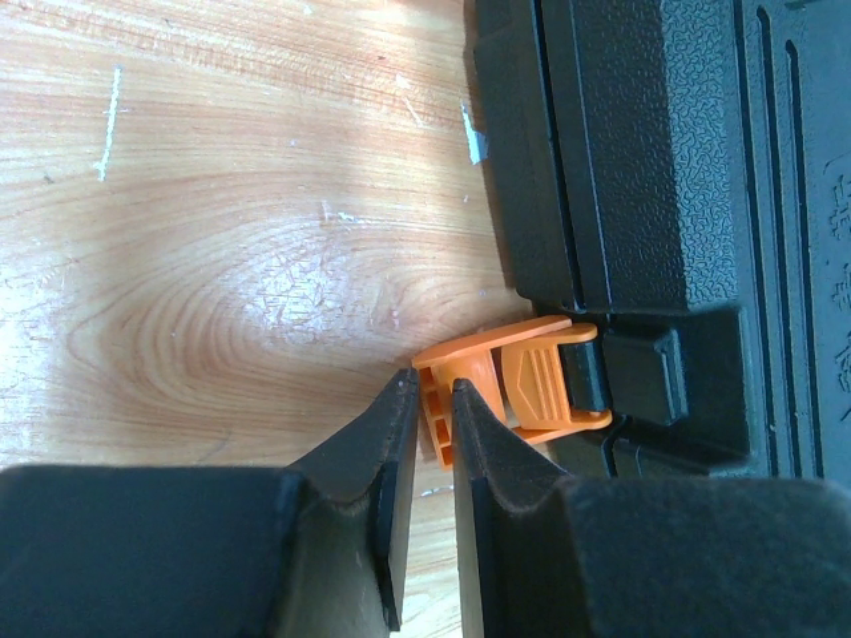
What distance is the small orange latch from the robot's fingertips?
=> 1.2 inches.
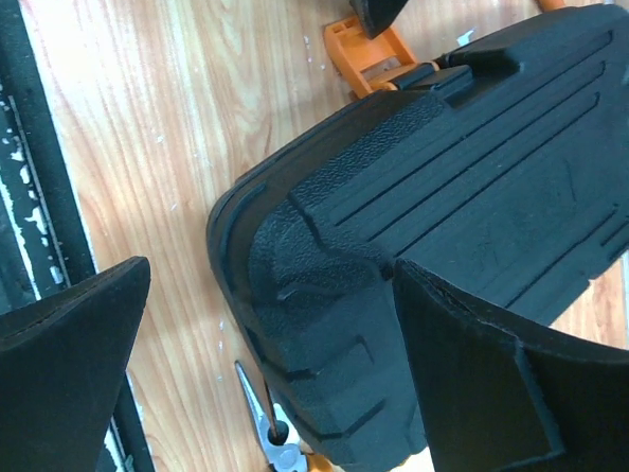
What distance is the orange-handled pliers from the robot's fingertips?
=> 4.8 inches.
